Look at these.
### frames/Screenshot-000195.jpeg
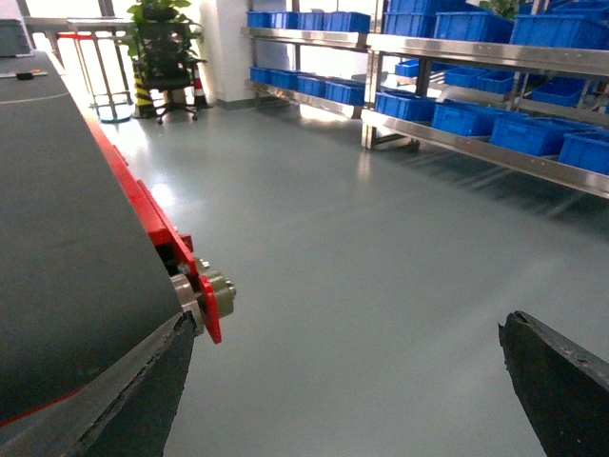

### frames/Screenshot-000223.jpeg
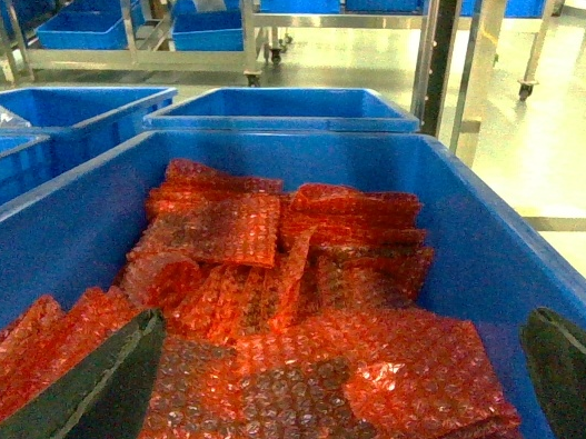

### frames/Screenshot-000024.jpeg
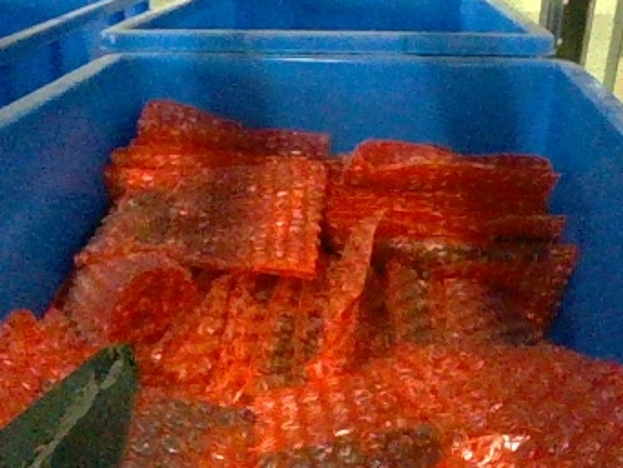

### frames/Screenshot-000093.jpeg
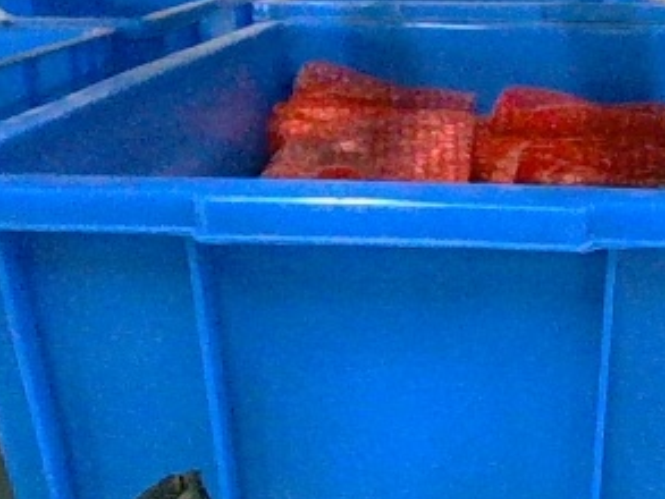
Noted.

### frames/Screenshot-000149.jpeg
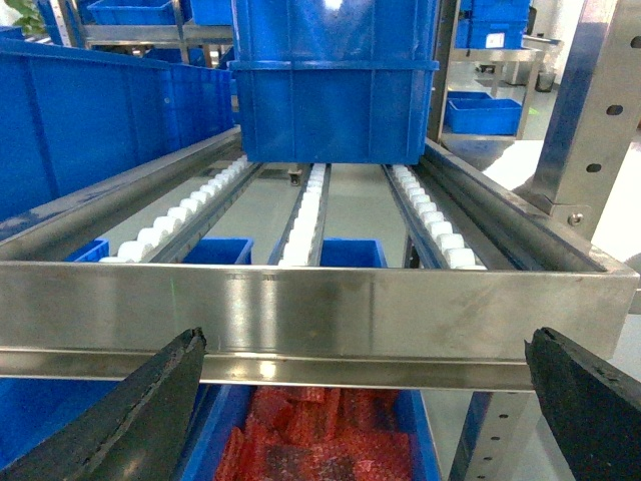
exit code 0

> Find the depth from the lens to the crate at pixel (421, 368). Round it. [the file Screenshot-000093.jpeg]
0.30 metres
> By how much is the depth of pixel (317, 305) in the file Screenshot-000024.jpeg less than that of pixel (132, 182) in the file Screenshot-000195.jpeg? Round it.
0.34 metres
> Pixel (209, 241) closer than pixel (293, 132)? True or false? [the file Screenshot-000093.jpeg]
true
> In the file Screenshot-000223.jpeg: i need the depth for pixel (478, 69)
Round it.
0.74 metres
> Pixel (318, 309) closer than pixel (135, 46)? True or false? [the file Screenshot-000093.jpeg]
true
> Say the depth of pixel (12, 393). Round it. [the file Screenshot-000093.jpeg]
0.35 metres
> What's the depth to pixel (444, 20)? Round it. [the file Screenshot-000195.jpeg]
2.34 metres
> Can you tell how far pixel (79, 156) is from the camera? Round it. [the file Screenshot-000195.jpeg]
0.84 metres
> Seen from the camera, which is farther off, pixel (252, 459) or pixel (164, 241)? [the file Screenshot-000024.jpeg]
pixel (164, 241)
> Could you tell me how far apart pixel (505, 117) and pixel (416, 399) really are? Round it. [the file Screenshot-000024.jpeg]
0.32 metres
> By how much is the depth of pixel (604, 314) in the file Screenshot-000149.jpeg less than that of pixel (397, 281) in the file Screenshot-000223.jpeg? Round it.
0.19 metres
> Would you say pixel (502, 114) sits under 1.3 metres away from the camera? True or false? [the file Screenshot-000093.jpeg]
true
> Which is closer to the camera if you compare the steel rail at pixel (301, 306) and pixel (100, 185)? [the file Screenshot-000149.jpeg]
the steel rail at pixel (301, 306)
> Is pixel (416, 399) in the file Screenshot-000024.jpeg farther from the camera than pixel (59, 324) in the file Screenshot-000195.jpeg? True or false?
false
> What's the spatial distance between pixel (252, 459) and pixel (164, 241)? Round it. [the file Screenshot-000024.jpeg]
0.18 metres
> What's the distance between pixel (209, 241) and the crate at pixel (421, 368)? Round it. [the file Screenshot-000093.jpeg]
0.08 metres
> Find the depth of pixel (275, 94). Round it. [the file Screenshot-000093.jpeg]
0.71 metres
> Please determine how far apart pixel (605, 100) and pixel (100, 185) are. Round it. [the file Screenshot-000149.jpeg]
0.51 metres
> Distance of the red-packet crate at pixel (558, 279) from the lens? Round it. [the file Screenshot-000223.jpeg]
0.21 metres
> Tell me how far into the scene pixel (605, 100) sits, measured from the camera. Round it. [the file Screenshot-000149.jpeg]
0.31 metres
